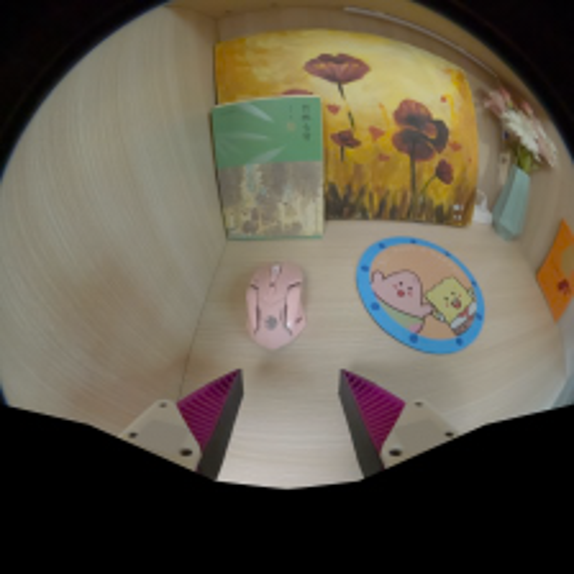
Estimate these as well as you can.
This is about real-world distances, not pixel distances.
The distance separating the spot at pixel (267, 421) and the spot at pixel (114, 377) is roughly 15 centimetres.
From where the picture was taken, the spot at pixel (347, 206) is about 37 centimetres away.
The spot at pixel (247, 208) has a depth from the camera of 35 centimetres.
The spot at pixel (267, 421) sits 19 centimetres from the camera.
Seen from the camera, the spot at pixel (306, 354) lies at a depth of 23 centimetres.
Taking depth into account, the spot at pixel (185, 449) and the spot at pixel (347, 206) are 40 centimetres apart.
